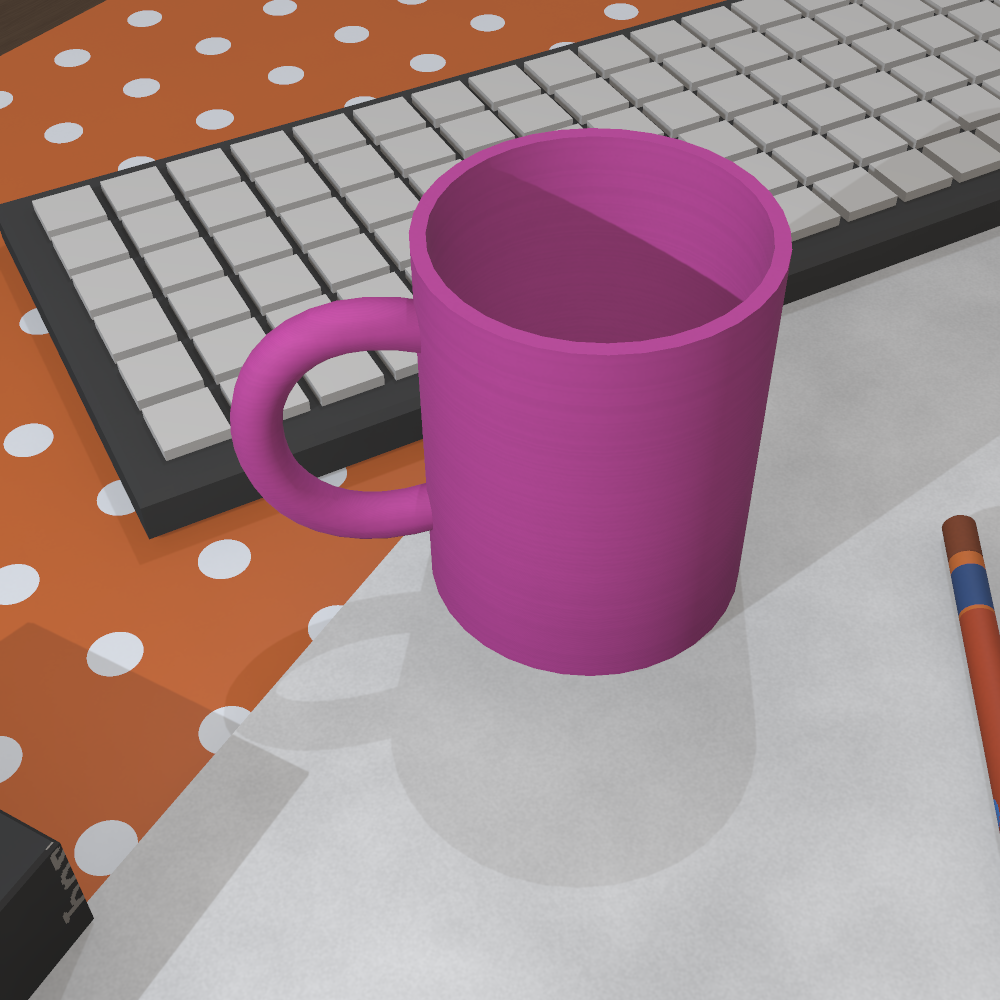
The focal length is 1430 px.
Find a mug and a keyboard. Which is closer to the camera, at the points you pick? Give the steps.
Mug: pixel (553, 437), depth ≈ 24.5 cm
Keyboard: pixel (348, 185), depth ≈ 39.0 cm
Depths: 24.5 < 39.0
Closer to the camera: mug
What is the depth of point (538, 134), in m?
0.28
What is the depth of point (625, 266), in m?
0.30
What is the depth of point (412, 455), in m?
0.34
